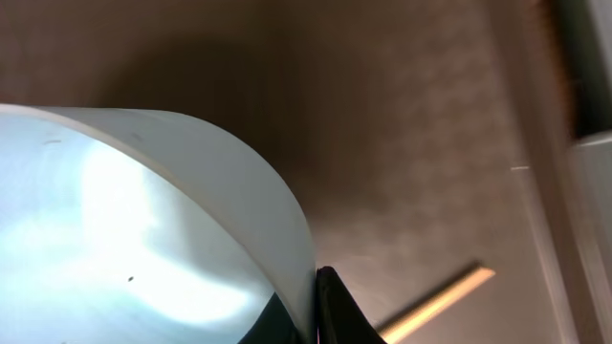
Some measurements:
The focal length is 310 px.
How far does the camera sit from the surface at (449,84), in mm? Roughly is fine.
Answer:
~165 millimeters
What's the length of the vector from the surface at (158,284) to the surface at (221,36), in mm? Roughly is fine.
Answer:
~122 millimeters
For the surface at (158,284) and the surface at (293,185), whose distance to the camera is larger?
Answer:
the surface at (293,185)
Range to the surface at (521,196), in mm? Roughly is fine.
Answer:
~167 millimeters
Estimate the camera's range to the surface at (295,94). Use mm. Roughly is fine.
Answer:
~161 millimeters
